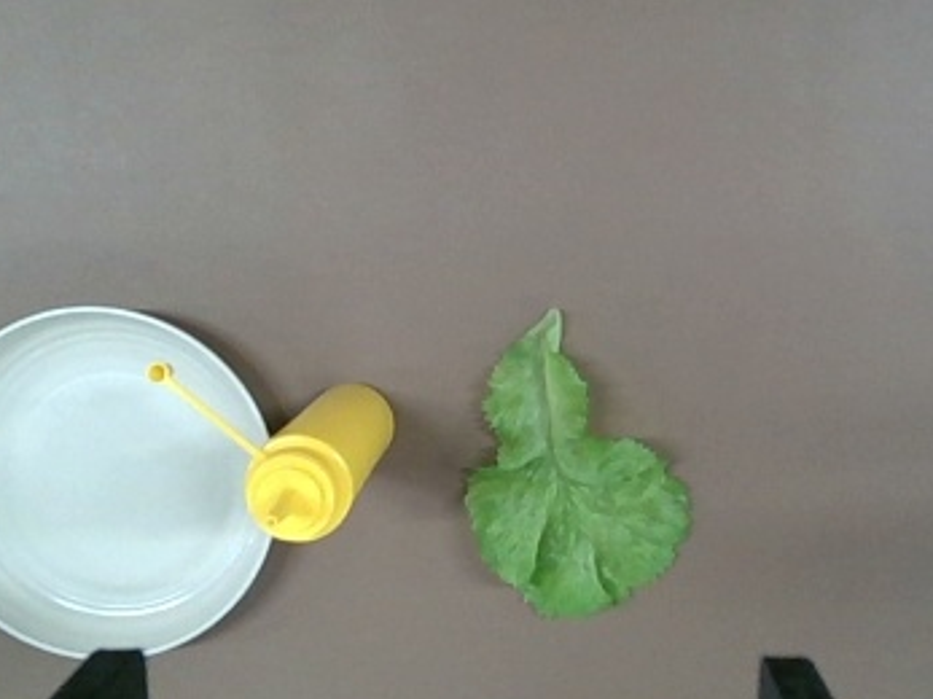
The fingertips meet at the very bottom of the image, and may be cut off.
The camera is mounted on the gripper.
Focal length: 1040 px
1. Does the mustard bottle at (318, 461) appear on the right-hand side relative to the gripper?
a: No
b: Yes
a
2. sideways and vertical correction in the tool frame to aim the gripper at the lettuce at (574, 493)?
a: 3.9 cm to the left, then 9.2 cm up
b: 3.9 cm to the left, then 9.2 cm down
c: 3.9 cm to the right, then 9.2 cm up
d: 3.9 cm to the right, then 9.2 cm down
d
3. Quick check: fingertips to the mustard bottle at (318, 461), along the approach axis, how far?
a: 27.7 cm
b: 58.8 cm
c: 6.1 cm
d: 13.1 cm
a
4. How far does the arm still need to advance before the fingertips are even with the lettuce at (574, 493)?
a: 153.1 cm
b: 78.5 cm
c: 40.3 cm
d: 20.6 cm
c
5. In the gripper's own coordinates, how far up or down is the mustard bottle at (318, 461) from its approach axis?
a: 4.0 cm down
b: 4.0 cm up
a
